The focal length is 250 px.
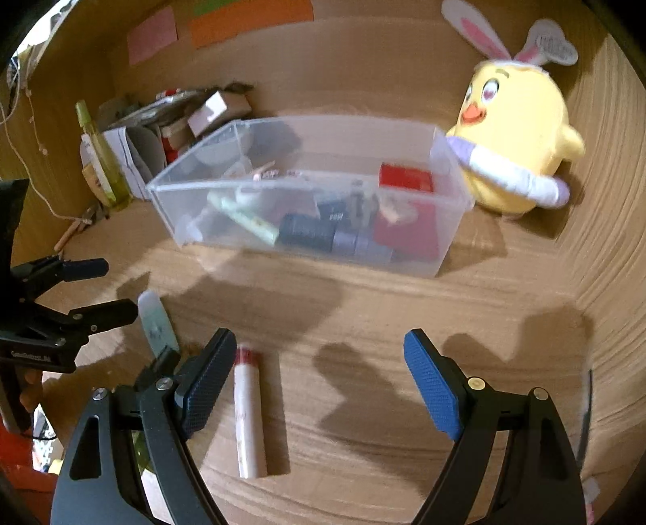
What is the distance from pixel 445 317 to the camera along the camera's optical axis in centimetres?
15.9

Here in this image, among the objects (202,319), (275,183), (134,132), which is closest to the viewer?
(275,183)

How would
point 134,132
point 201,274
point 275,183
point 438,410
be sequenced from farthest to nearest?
point 134,132
point 201,274
point 275,183
point 438,410

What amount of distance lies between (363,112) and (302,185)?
0.245 meters

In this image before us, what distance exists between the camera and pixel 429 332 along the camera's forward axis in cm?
15.3

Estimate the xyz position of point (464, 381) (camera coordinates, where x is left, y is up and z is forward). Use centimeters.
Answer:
(-5.1, -3.9, 6.9)

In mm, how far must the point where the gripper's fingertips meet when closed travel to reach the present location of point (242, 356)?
52

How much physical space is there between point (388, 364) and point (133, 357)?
0.648 ft

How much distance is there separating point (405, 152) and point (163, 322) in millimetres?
299

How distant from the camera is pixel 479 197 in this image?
205 mm

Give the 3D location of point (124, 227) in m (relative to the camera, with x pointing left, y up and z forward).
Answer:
(0.292, 0.062, 0.288)

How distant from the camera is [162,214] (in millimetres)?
201

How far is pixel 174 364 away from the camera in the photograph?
0.132 metres

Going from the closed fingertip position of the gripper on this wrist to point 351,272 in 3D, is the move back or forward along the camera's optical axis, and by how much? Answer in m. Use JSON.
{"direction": "forward", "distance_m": 0.065}

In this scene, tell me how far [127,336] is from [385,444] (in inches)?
8.58

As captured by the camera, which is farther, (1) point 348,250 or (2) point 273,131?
(2) point 273,131

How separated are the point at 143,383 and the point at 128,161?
32.6 centimetres

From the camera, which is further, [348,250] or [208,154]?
[208,154]

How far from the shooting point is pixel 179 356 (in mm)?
138

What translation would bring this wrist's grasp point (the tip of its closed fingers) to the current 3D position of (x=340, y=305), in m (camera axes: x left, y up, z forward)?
(-0.015, 0.010, 0.046)

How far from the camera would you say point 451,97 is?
0.797 ft

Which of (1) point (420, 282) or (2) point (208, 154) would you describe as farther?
(2) point (208, 154)

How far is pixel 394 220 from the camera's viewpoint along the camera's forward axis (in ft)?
0.493

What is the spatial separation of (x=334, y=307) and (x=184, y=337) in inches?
4.60

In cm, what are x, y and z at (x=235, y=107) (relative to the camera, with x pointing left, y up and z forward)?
(12.0, 23.3, 29.1)

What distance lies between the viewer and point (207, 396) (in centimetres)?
7.4

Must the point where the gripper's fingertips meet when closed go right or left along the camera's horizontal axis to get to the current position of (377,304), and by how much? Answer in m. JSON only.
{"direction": "right", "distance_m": 0.041}
